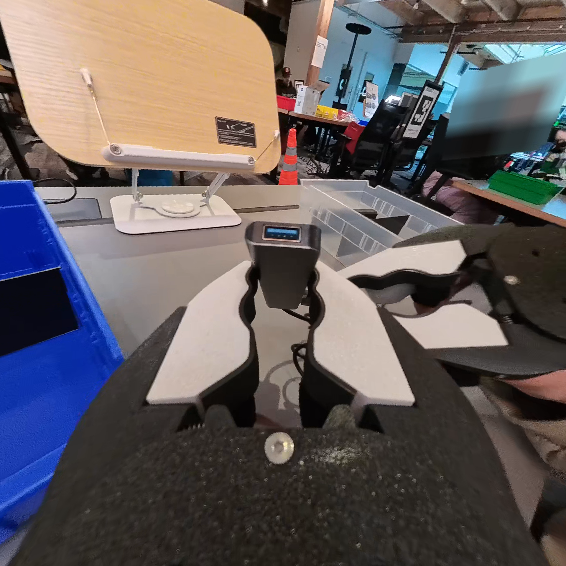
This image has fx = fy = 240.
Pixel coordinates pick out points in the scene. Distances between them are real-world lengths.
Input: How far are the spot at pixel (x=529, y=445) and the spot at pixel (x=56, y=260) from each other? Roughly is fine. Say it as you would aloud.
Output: Twenty-one inches.
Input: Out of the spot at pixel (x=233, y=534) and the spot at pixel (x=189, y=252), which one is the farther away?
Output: The spot at pixel (x=189, y=252).
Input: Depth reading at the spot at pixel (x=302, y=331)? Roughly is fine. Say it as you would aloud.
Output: Twelve inches.
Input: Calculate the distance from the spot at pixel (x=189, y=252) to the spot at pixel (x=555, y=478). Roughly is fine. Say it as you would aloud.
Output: Twenty inches.
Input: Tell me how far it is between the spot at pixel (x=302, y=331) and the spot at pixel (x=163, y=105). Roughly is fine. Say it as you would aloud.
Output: Fifteen inches.
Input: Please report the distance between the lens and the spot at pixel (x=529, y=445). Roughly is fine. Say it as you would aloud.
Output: Nine inches.
